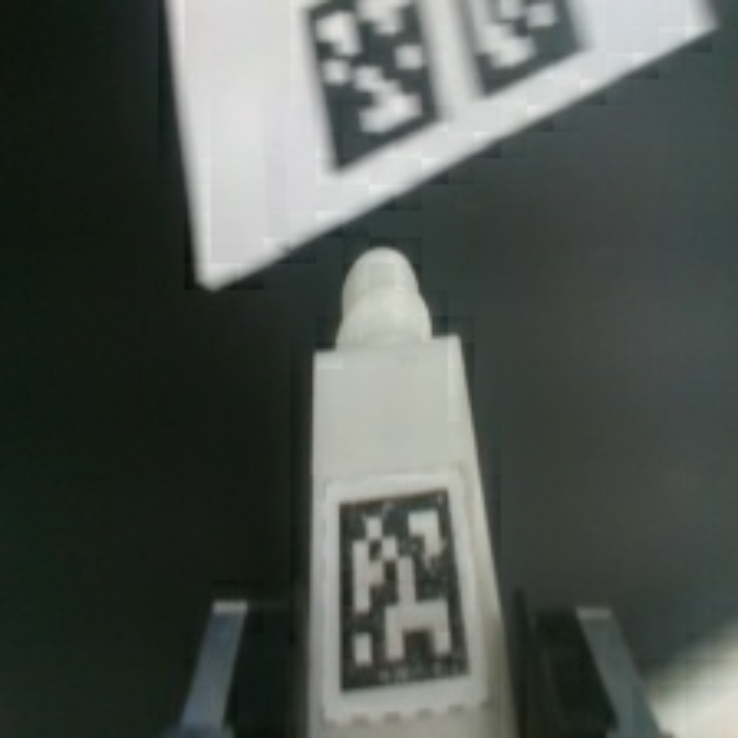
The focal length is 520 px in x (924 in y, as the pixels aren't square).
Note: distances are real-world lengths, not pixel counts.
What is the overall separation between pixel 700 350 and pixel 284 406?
0.151 m

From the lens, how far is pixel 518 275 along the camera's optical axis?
0.196 metres

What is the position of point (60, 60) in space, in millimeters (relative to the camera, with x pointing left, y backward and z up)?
(128, -214, 70)

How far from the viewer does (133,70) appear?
21.3 cm

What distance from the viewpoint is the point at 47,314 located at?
194mm

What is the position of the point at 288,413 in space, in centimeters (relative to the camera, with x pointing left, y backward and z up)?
(3.1, -18.7, -1.0)

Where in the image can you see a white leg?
(403, 462)

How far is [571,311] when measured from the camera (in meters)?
0.193

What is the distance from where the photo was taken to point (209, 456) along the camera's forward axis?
184 mm

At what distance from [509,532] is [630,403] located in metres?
0.052

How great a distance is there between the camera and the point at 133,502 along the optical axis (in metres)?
0.182

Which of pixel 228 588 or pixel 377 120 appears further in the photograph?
pixel 377 120

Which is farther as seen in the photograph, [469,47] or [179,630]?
[469,47]

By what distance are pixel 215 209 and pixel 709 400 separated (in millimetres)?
187

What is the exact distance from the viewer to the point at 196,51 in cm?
21.5

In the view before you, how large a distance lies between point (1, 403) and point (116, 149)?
0.067m

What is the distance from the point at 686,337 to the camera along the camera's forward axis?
191 millimetres

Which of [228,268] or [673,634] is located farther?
[228,268]

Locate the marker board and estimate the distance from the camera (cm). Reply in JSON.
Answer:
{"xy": [265, 133], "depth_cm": 20.8}
